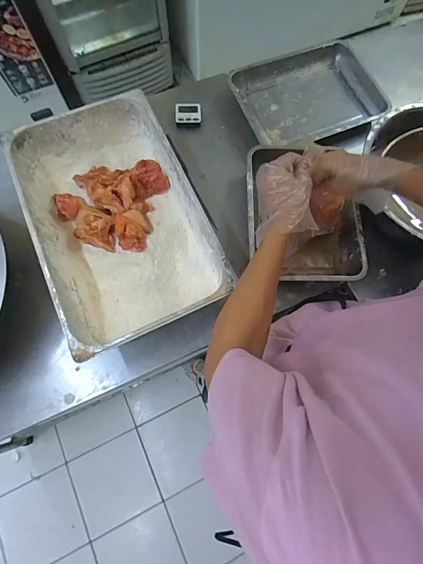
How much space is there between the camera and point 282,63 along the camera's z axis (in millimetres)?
923

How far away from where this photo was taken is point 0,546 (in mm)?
1482

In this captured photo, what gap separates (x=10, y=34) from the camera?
1417 millimetres

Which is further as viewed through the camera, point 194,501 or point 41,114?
point 41,114

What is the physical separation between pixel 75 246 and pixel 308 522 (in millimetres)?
754

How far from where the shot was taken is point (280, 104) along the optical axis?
36.67 inches

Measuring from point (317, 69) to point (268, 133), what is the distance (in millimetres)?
270

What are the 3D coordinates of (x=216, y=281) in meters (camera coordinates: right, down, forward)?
(0.013, -0.003, 0.746)

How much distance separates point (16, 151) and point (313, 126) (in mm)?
742

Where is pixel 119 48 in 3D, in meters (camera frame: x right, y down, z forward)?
(-0.496, -1.259, 1.776)

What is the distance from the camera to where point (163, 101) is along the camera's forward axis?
0.962 m

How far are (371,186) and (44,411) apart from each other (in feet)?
2.517

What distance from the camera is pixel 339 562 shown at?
0.149m

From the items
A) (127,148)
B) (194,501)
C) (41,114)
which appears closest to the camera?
(127,148)

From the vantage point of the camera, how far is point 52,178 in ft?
2.761

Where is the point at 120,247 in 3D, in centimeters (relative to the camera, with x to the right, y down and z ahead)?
(-20.4, -7.9, 76.9)

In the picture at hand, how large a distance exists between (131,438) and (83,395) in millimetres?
979

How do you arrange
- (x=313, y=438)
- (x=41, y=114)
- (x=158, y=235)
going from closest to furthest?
(x=313, y=438), (x=158, y=235), (x=41, y=114)

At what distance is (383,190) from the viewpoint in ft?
1.792

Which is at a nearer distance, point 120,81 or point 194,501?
point 194,501

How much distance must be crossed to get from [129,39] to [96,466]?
6.972 feet

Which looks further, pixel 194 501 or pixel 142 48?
pixel 142 48

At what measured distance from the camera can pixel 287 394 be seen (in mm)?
274
